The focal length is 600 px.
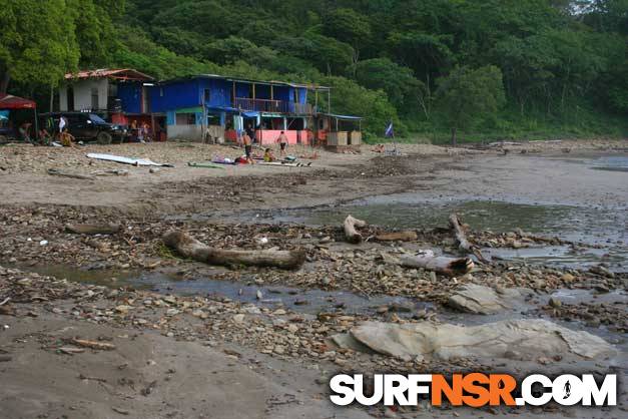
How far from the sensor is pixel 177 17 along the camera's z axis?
70562mm

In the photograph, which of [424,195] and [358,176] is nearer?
[424,195]

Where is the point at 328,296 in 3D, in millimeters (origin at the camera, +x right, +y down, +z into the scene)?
(195, 1206, 8352)

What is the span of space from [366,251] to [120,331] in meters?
5.90

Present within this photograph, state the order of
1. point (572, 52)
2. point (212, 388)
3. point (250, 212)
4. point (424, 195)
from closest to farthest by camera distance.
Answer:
point (212, 388)
point (250, 212)
point (424, 195)
point (572, 52)

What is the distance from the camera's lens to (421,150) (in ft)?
173

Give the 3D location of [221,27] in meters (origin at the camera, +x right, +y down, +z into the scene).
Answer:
(-11.00, -21.71, 71.62)

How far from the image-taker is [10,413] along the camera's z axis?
13.2 ft

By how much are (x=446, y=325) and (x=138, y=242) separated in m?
6.64

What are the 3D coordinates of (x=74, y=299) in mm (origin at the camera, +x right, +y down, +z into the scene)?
(-2909, 1089, 7289)

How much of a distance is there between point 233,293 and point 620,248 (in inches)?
334

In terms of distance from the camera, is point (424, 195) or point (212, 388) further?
point (424, 195)

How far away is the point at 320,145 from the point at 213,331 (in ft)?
130

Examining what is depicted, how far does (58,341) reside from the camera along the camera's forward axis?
5.52 meters

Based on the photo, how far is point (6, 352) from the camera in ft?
16.8

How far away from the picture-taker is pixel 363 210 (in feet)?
58.1

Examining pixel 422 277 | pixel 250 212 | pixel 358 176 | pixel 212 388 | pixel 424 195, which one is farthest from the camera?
pixel 358 176

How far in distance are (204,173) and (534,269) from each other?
607 inches

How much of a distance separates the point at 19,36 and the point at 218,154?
10.8 metres

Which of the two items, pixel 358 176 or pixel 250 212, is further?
pixel 358 176

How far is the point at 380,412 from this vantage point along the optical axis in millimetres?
4828

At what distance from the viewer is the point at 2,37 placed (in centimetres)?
2802

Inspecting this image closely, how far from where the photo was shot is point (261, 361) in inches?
225
